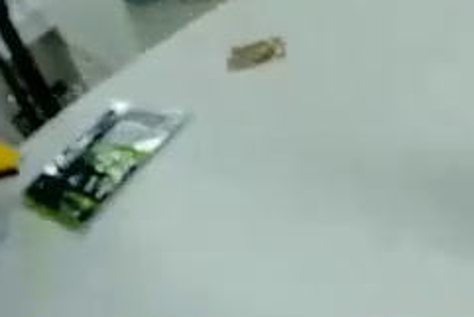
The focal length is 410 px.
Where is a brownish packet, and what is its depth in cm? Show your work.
Location: (256, 52)
Opposite edges: (227, 61), (284, 45)
Size in pixels = √((284 − 227)² + (61 − 45)²) = 59 px
Real size ≈ 6.7 cm
Distance = focal length × real size ÷ size in pixels = 410 × 6.7 ÷ 59 = 46.6 cm
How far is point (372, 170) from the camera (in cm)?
26.5
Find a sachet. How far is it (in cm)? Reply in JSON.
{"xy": [101, 160], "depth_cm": 36.1}
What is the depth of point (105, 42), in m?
1.884
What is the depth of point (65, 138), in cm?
42.4
